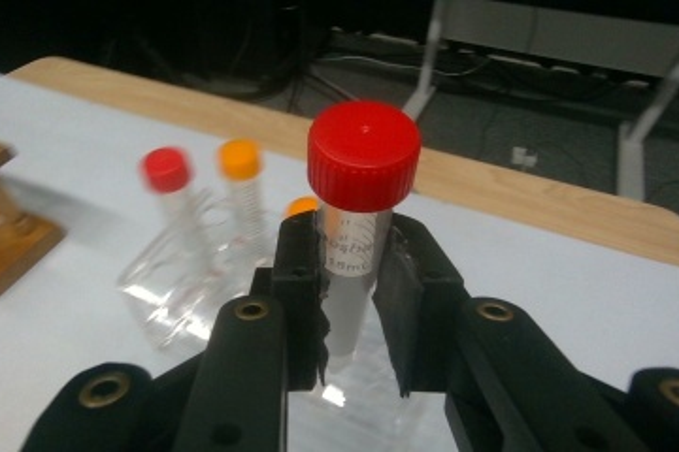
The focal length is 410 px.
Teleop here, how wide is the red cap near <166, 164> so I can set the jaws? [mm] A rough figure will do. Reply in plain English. Side to side, the width of the red cap near <166, 164> is about 18 mm.
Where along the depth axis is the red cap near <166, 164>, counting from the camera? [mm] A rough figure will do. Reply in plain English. Seen from the camera, the red cap near <166, 164> lies at a depth of 179 mm.
